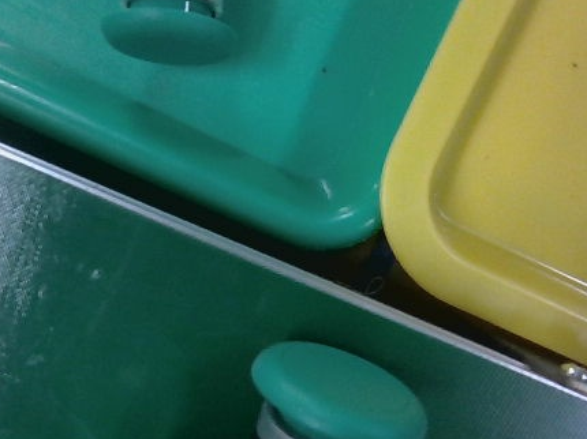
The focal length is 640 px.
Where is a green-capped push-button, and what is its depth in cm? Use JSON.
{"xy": [344, 406], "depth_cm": 13.3}
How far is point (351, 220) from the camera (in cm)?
19.4
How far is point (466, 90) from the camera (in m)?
0.183
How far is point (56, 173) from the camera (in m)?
0.147
